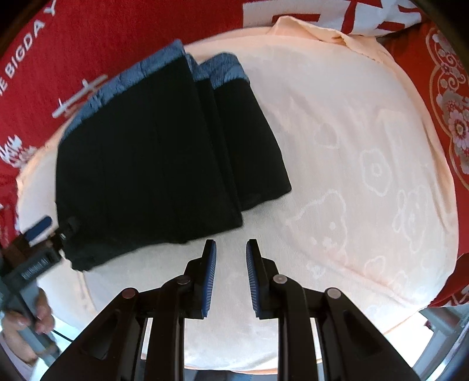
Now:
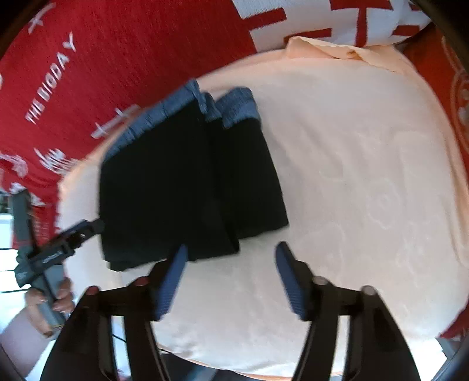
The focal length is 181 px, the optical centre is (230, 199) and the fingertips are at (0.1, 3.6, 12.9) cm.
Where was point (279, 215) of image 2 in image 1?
[284, 180]
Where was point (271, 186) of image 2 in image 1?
[270, 150]
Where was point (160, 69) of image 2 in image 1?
[140, 33]
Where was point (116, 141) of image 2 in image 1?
[78, 113]
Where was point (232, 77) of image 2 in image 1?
[215, 48]
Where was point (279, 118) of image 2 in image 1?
[268, 88]
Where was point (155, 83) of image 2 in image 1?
[131, 49]
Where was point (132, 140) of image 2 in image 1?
[99, 107]
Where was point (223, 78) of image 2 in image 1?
[205, 48]
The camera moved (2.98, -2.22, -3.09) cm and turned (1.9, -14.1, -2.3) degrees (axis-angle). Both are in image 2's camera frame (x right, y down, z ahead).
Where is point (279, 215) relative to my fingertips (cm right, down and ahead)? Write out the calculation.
In image 1: (284, 180)
Lens distortion: small
Without the rotation = (284, 180) rotated by (-1.9, 14.1, 2.3) degrees = (338, 188)
Parallax in x = 338 − 279 = 59 px
Pixels from centre = 338 − 230 = 108 px
Depth = (focal length × move right − pixels from centre × move ahead) / parallax = (181 × 2.98 − 108 × (-3.09)) / 59 = (539.38 − (-333.72)) / 59 = 873.1 / 59 = 14.8 cm
Right of the camera ≈ 4.2 cm
Down from the camera ≈ 1.3 cm
Offset = (right, down, depth) − fingertips = (4.2, 1.3, 14.8) − (0.1, 3.6, 12.9) = (4.1, -2.3, 1.9) cm
If I closed now, would that point be between the fingertips? no
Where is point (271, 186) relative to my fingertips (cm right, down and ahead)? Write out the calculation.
In image 1: (270, 150)
Lens distortion: small
Without the rotation = (270, 150) rotated by (-1.9, 14.1, 2.3) degrees = (322, 155)
Parallax in x = 322 − 271 = 51 px
Pixels from centre = 322 − 230 = 92 px
Depth = (focal length × move right − pixels from centre × move ahead) / parallax = (181 × 2.98 − 92 × (-3.09)) / 51 = (539.38 − (-284.28)) / 51 = 823.66 / 51 = 16.2 cm
Right of the camera = (x − centre x) × depth / focal length = (271 − 230) × 16.2 / 181 = 3.7 cm
Down from the camera = (y − centre y) × depth / focal length = (186 − 199) × 16.2 / 181 = -1.2 cm
Offset = (right, down, depth) − fingertips = (3.7, -1.2, 16.2) − (0.1, 3.6, 12.9) = (3.6, -4.8, 3.3) cm
If I closed now, would that point be between the fingertips? no
